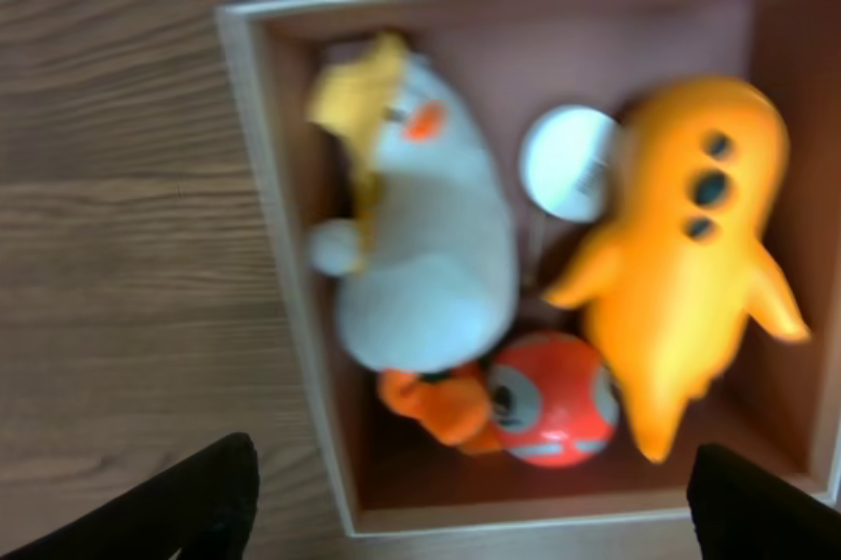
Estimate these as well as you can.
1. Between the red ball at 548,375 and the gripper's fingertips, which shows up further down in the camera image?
In the camera image, the gripper's fingertips appear further down.
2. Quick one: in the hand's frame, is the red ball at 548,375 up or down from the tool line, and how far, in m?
It's 0.051 m down.
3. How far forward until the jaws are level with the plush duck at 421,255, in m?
About 0.102 m.
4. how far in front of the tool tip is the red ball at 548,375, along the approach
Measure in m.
I'd say 0.095 m.
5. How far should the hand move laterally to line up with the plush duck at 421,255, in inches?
About 0.8 in left, I think.
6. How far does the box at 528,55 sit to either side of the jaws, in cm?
It comes to 2.3 cm right.
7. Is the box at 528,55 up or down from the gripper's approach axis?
It's up in the gripper's frame.
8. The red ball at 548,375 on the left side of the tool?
no
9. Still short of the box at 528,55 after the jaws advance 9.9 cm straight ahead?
yes
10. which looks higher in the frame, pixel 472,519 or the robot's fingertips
The robot's fingertips are higher in the frame.
